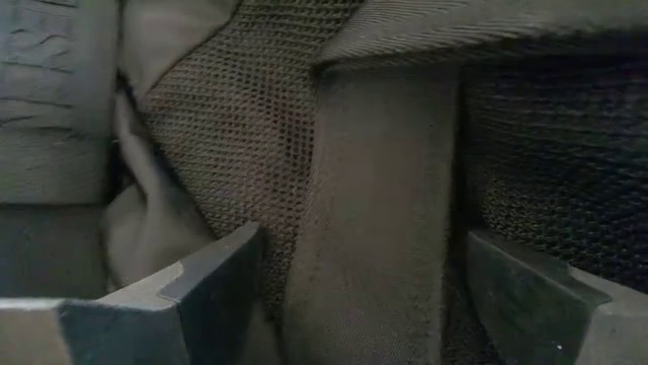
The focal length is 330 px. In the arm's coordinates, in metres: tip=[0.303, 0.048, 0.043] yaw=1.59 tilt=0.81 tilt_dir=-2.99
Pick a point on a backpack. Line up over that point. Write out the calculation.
Backpack: pixel (375, 203)
Where the gripper would land: (357, 242)
Error right in the picture ≈ 0.007 m
Error up in the picture ≈ 0.009 m
Picture right, in the arm's axes = (cos(yaw), sin(yaw)) = (cos(1.59), sin(1.59)) = (-0.019, 1.000)
Picture up, in the arm's axes = (-sin(yaw), cos(yaw)) = (-1.000, -0.019)
Move = error right × picture right + error up × picture up = 0.007 × (-0.019, 1.000) + 0.009 × (-1.000, -0.019) = (-0.009, 0.007) m
Goal = tip + move = (0.303, 0.048) + (-0.009, 0.007) = (0.294, 0.055) m
Distance to move = √((-0.009)² + 0.007²) = 0.011 m
Lined up already (within 0.02 m)? 0.011 < 0.02, so yes
